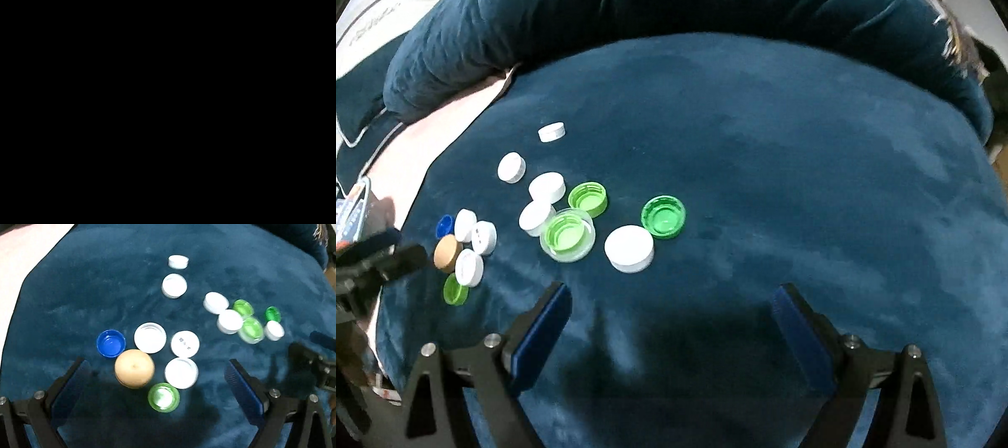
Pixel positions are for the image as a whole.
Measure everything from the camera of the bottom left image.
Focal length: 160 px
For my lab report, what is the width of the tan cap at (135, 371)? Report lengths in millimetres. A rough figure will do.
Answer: 39 mm
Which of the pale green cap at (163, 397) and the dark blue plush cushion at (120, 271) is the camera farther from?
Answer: The dark blue plush cushion
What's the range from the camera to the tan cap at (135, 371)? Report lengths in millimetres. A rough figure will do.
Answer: 142 mm
